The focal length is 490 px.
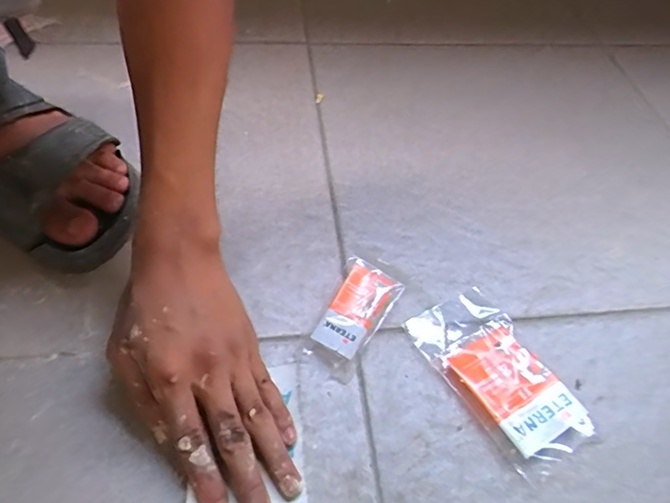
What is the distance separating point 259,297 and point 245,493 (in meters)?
0.148

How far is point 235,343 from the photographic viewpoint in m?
0.316

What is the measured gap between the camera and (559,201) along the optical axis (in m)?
0.468

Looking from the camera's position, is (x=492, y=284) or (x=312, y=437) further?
(x=492, y=284)

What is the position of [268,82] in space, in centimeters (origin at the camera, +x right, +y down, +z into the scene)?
(-7.6, -19.3, 56.1)

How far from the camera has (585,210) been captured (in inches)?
18.32

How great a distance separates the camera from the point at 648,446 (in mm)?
340

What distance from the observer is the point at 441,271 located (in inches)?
16.32

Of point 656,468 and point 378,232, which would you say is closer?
point 656,468

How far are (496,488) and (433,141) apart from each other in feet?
1.105

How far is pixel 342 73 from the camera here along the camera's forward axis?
1.895ft

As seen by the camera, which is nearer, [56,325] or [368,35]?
[56,325]

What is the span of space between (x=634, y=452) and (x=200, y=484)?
11.32 inches

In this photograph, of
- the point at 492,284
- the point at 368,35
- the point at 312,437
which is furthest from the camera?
the point at 368,35

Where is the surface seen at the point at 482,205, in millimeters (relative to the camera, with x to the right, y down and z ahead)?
(138, -43, 459)

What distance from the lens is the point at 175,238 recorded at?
31.8 cm

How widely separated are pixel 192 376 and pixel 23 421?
125 millimetres

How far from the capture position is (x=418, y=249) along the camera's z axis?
427 mm

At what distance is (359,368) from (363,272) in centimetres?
7.4

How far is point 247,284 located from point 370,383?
0.412 ft

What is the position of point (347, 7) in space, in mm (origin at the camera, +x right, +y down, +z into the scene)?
(18, -339, 683)

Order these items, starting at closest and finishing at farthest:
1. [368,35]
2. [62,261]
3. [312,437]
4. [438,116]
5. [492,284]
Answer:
1. [312,437]
2. [62,261]
3. [492,284]
4. [438,116]
5. [368,35]

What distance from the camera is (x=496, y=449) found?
0.327 m
